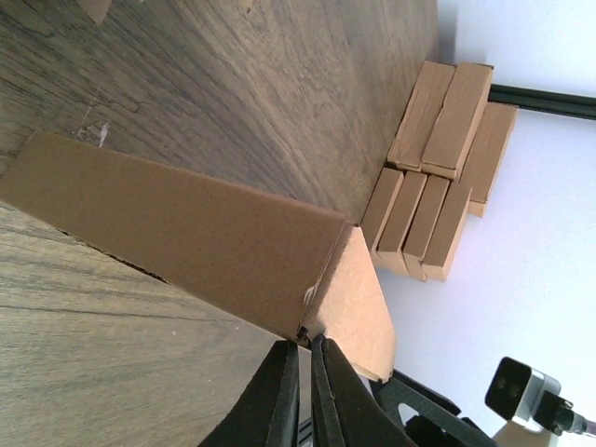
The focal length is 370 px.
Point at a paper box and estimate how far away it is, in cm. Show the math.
Pixel: (450, 142)
Endpoints: (437, 174), (478, 64)
Size in the image = √((478 - 437)² + (174 - 64)²) = 117 px
Actual size ≈ 18.6 cm
Depth = focal length · actual size / size in the image = 370 · 18.6 / 117 = 58.8 cm
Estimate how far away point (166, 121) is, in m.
0.192
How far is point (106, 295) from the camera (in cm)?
19.2
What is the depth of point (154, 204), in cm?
10.8
